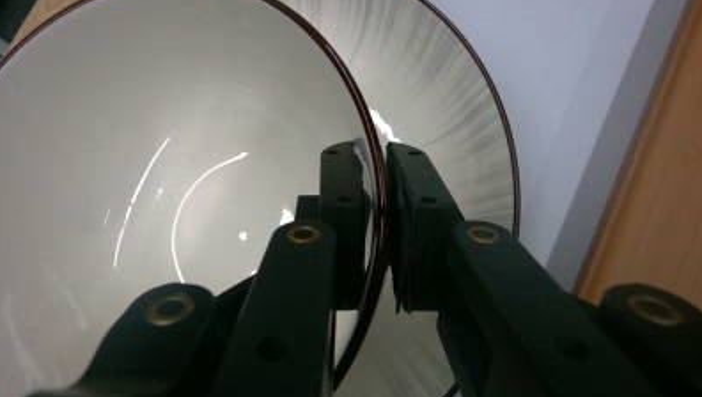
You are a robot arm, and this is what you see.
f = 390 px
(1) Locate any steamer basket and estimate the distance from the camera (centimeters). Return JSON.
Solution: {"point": null, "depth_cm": null}
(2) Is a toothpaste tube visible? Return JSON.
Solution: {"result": false}
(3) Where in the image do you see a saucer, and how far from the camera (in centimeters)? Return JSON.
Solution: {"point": [465, 123], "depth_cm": 12.3}
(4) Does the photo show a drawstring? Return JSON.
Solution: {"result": false}
